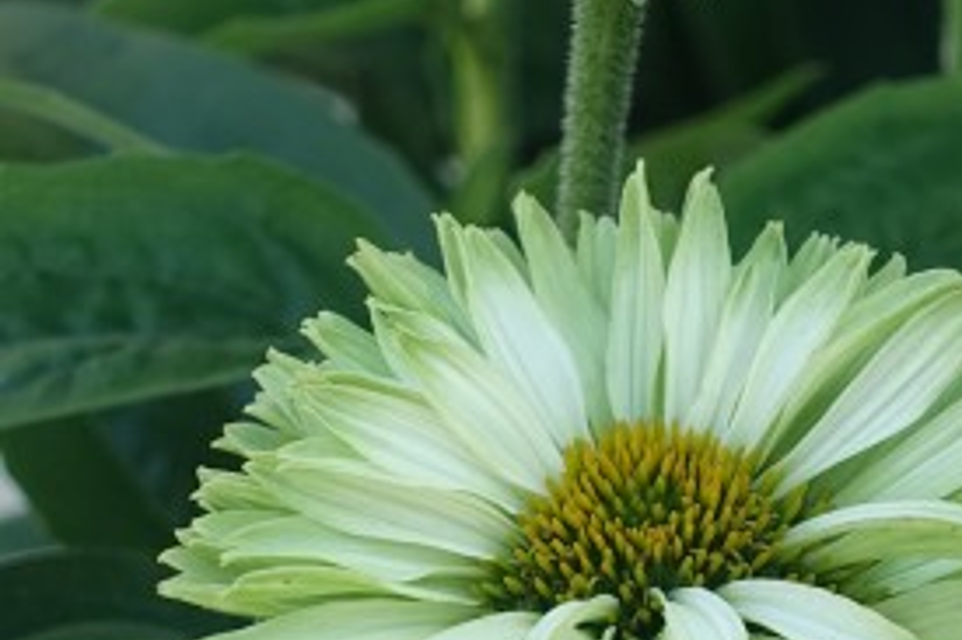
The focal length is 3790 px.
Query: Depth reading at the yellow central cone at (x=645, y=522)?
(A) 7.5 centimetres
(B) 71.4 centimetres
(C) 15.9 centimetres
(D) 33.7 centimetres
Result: D
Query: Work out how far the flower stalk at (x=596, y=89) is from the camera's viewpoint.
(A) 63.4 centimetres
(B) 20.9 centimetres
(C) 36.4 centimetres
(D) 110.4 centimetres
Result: C
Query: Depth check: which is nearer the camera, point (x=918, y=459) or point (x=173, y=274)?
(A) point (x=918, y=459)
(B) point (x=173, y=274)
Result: A
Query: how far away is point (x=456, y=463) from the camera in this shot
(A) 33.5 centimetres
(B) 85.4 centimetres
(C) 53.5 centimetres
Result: A
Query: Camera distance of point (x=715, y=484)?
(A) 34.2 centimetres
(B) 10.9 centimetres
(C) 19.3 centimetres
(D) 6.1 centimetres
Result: A
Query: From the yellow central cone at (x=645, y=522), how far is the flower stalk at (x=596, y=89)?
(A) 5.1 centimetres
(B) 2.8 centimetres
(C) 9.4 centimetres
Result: A
